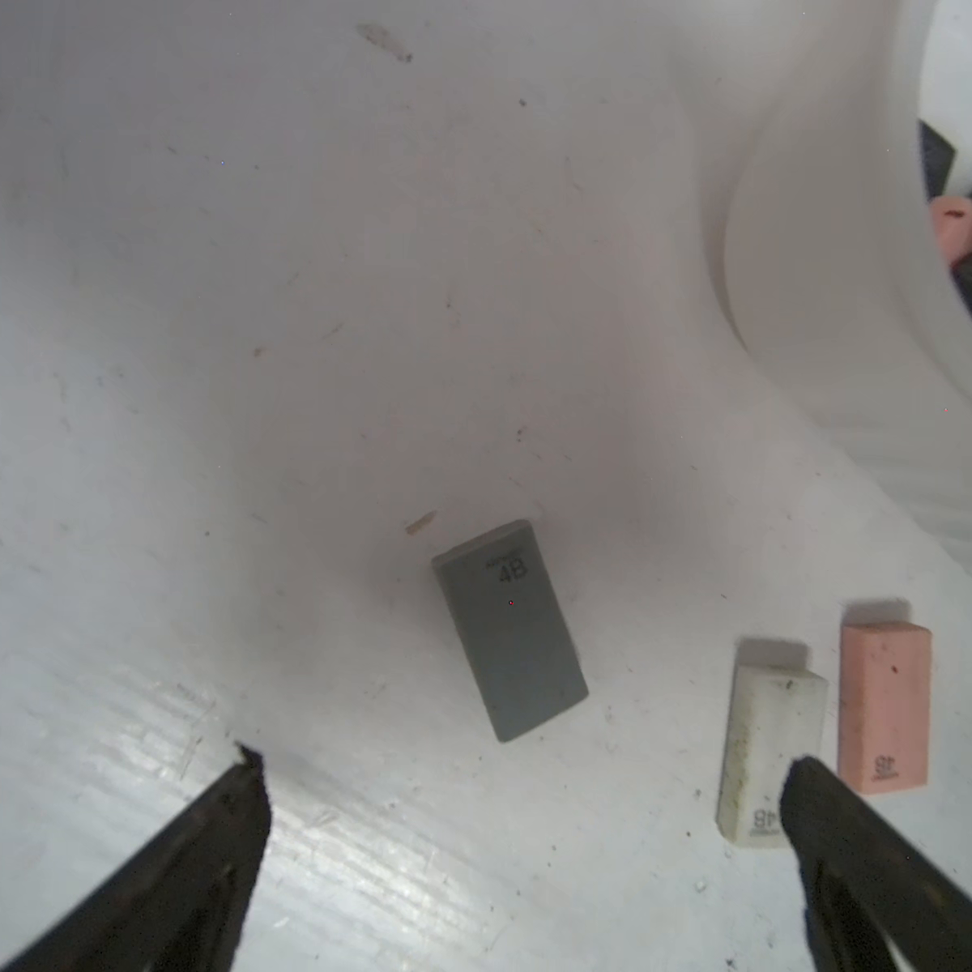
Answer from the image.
Operator: For an observer opposite the camera and looking at it, does the white eraser at pixel (764, 739) appear to the right of the grey eraser at pixel (510, 628)?
Robot: no
Operator: Which of the pink eraser at pixel (884, 694) or the grey eraser at pixel (510, 628) would come nearer the other if slid leftward in the camera's view?
Robot: the pink eraser
